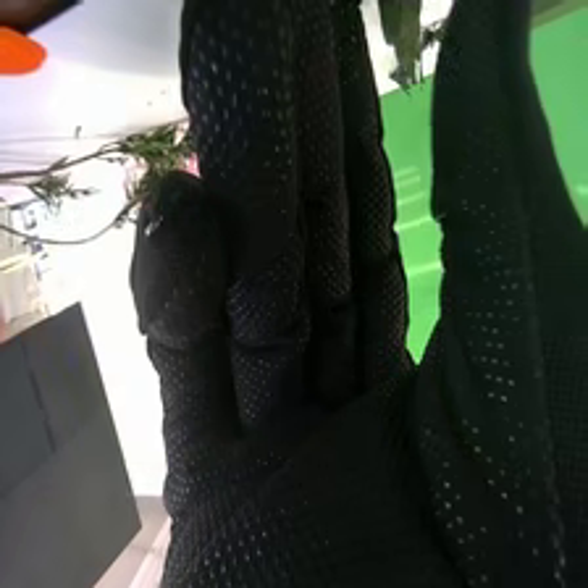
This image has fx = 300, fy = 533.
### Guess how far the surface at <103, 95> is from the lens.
The surface at <103, 95> sits about 10.1 centimetres away.

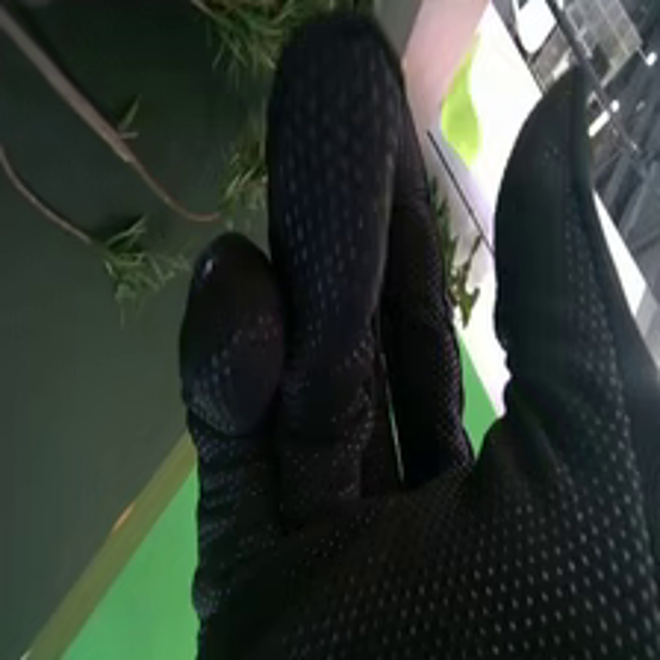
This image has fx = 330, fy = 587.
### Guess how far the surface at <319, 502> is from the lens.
The surface at <319, 502> sits about 6.9 centimetres away.

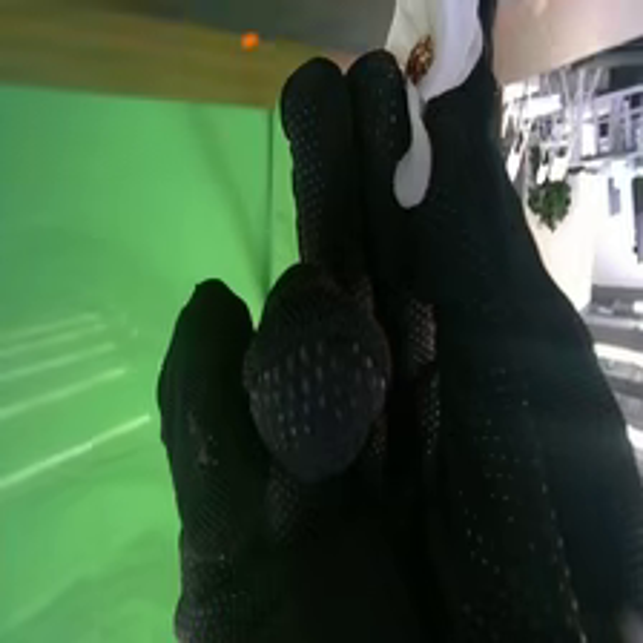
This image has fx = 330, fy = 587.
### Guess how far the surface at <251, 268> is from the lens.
The surface at <251, 268> sits about 112.0 centimetres away.

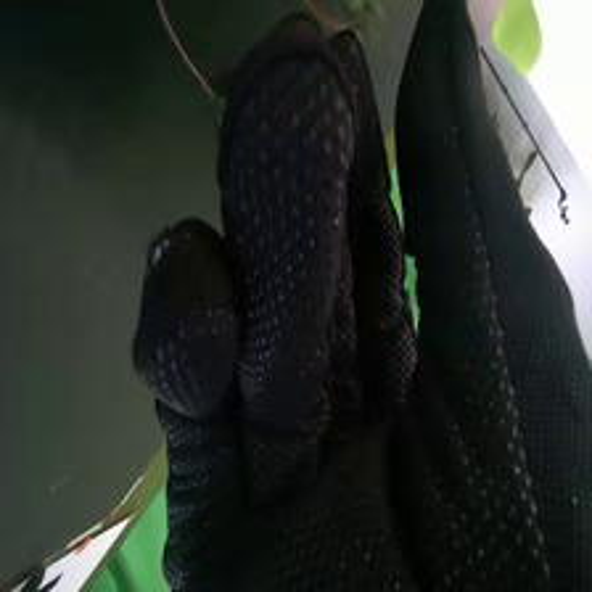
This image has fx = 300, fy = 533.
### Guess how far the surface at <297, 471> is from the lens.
The surface at <297, 471> sits about 6.8 centimetres away.

